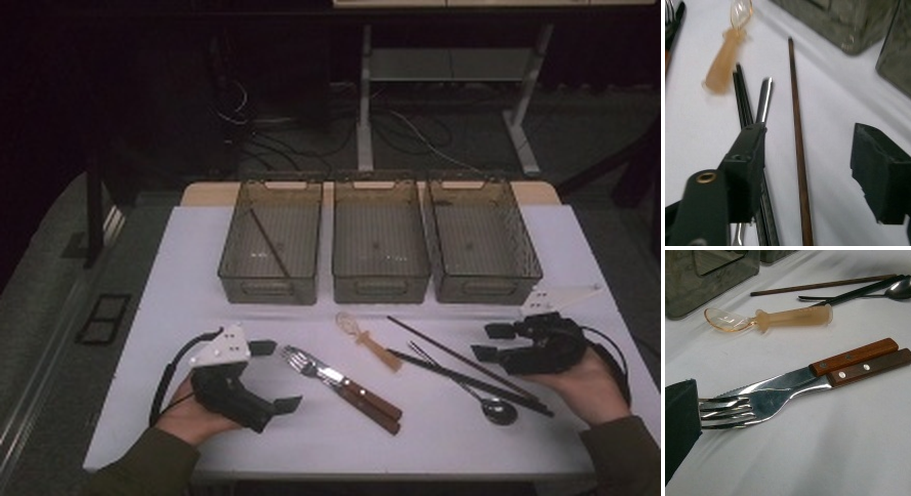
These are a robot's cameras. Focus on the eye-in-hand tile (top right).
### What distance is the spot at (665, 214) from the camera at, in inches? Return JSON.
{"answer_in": 2.5}

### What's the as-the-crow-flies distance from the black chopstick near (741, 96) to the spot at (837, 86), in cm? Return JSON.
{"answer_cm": 8.3}

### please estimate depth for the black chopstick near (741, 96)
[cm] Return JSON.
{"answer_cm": 19.3}

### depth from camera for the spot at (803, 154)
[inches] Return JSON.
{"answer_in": 6.4}

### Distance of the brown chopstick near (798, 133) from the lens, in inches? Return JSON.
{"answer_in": 6.7}

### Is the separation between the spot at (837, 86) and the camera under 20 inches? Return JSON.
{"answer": true}

